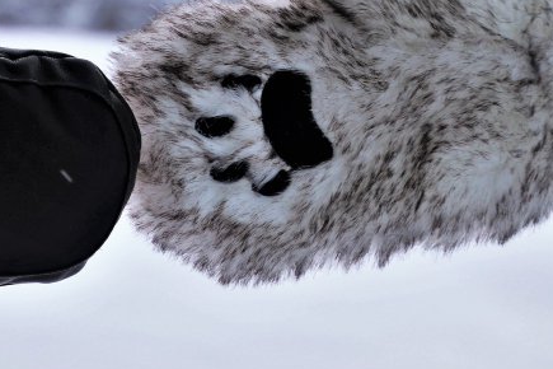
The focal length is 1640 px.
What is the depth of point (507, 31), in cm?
78.8
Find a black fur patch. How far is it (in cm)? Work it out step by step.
Position in the image: (293, 121)
Edge pixels: (276, 71), (309, 167)
Apparent span = √((309 − 276)² + (167 − 71)²) = 102 px
Physical span ≈ 5.0 cm
Depth = focal length × physical span / apparent span = 1640 × 5.0 / 102 = 80.4 cm
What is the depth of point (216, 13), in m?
0.846
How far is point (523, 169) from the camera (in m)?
0.794
